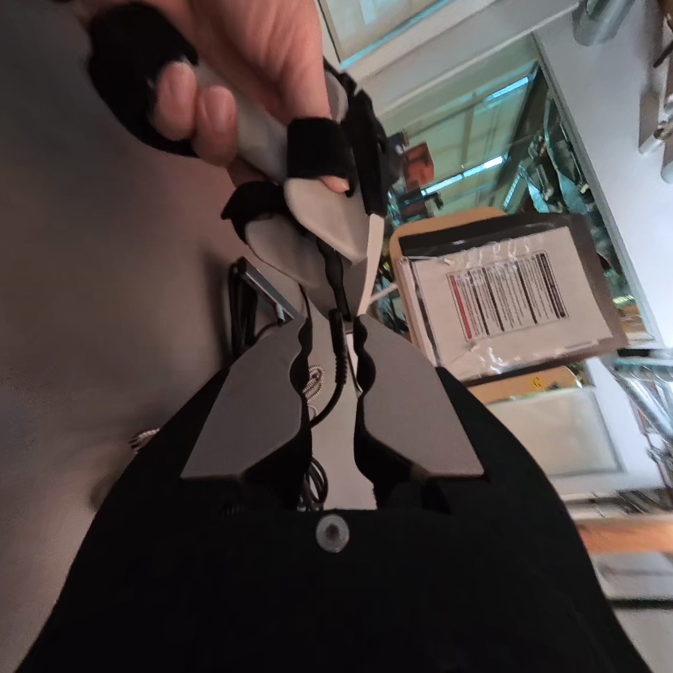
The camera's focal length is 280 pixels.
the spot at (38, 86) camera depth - 0.15 m.
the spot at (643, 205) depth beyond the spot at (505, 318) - 1.70 m.
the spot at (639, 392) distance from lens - 2.76 m.
